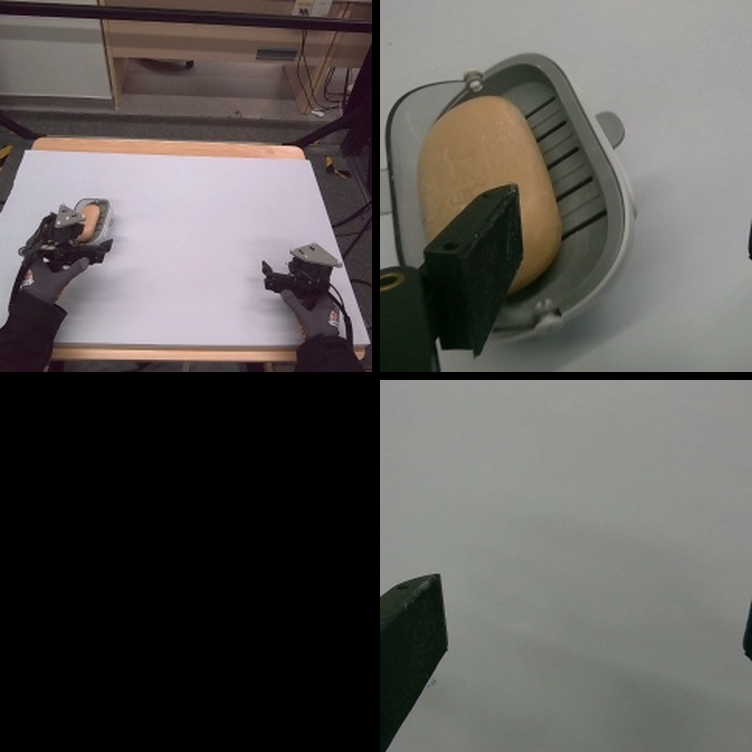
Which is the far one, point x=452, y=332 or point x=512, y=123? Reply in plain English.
Given point x=452, y=332 and point x=512, y=123, the farther one from the lens is point x=512, y=123.
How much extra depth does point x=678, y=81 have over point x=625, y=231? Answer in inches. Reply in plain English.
Behind point x=625, y=231, at a greater camera distance, sits point x=678, y=81, by 4.3 inches.
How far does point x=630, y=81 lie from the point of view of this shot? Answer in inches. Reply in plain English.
Point x=630, y=81 has a depth from the camera of 9.2 inches.
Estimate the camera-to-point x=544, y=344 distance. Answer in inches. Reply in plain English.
From where the picture was taken, point x=544, y=344 is about 5.9 inches away.
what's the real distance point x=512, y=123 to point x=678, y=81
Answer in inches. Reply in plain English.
Point x=512, y=123 and point x=678, y=81 sit about 5.6 inches from each other.
